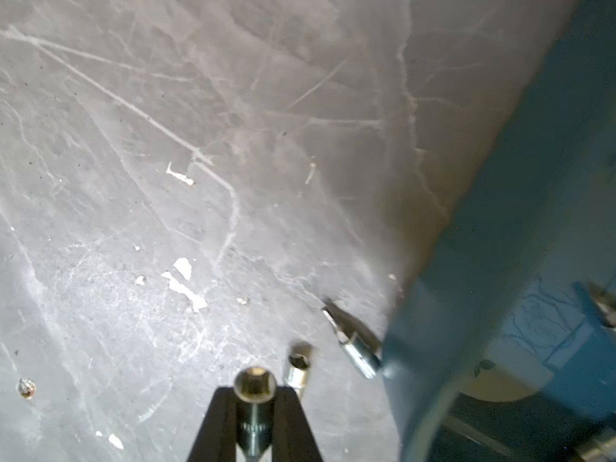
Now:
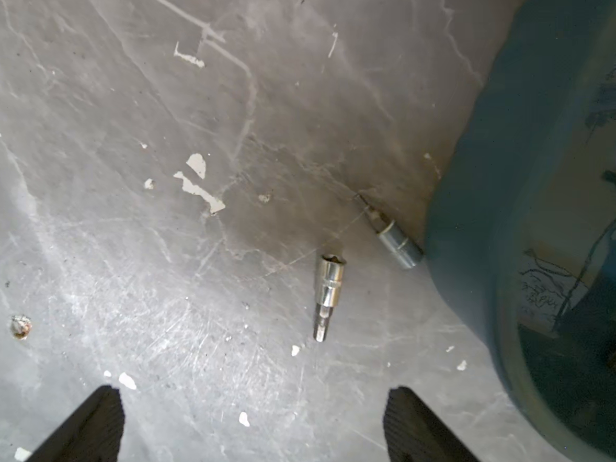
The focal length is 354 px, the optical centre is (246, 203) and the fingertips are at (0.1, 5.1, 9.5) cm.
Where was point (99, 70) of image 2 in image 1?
[100, 181]
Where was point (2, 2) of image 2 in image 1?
[18, 117]
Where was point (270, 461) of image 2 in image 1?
out of view
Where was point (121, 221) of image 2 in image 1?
[115, 309]
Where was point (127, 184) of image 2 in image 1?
[121, 279]
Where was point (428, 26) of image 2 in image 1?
[399, 163]
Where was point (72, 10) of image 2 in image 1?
[78, 128]
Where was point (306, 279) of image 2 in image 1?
[276, 372]
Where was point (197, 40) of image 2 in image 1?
[187, 161]
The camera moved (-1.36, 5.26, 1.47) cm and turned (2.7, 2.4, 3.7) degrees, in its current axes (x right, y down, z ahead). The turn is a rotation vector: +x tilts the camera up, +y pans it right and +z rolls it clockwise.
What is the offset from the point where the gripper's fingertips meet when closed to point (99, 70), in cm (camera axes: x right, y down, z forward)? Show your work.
In image 1: (100, 181)
Lens distortion: small
Without the rotation = (100, 181) rotated by (-2.7, -2.4, -3.7) degrees = (82, 208)
Shift in y = 208 − 70 = 138 px
Pixels from centre = 208 − 203 = 5 px
Depth = (focal length × move down − pixels from centre × move ahead) / shift = (354 × 5.26 − 5 × 1.47) / 138 = (1862.04 − 7.35) / 138 = 1854.69 / 138 = 13.4 cm
Right of the camera ≈ -5.6 cm
Down from the camera ≈ -4.7 cm
From the fingertips = (right, down, depth) − fingertips = (-5.6, -4.7, 13.4) − (0.1, 5.1, 9.5) = (-5.7, -9.8, 3.9) cm
Between the fingers? no
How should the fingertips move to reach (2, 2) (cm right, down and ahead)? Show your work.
In image 1: (18, 117)
Lens distortion: small
Without the rotation = (18, 117) rotated by (-2.7, -2.4, -3.7) degrees = (-6, 148)
Shift in y = 148 − 2 = 146 px
Pixels from centre = 148 − 203 = -55 px
Depth = (focal length × move down − pixels from centre × move ahead) / shift = (354 × 5.26 − (-55) × 1.47) / 146 = (1862.04 − (-80.85)) / 146 = 1942.89 / 146 = 13.3 cm
Right of the camera ≈ -9.3 cm
Down from the camera ≈ -7.1 cm
From the fingertips = (right, down, depth) − fingertips = (-9.3, -7.1, 13.3) − (0.1, 5.1, 9.5) = (-9.4, -12.2, 3.8) cm
Between the fingers? no
